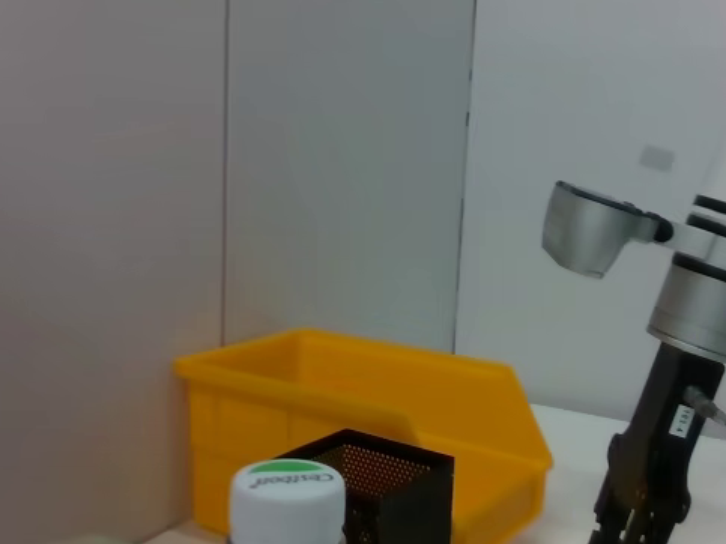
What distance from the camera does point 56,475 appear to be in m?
0.537

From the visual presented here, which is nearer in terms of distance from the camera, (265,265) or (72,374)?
(72,374)

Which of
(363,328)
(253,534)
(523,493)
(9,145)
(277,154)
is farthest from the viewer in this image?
(363,328)

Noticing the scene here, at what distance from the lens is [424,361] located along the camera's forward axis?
64.9 centimetres

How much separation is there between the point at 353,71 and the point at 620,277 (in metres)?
0.356

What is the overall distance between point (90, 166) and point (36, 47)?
0.238 ft

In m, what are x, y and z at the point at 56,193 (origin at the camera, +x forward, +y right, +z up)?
(0.512, -0.169, 0.044)

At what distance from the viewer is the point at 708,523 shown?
0.671m

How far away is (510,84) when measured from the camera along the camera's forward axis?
948 millimetres

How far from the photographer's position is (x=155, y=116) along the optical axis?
56.9 centimetres

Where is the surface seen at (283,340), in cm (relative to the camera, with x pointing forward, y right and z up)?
(69.0, -6.0, -5.2)

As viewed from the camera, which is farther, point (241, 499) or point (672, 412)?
point (672, 412)

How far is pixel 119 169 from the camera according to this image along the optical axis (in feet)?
1.804

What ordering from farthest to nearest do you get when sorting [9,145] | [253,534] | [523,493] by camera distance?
[523,493]
[9,145]
[253,534]

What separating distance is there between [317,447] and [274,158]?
26.5 centimetres

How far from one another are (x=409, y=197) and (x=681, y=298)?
1.325 feet

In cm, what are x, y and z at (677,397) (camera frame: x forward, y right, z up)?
(50.7, 17.4, -7.0)

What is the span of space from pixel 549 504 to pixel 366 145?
333 mm

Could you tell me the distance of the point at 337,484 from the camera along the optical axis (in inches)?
9.84

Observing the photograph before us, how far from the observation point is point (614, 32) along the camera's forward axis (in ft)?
2.942

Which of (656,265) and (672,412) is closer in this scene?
(672,412)

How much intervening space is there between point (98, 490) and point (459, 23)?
0.584 metres

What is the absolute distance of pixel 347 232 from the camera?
0.784 m
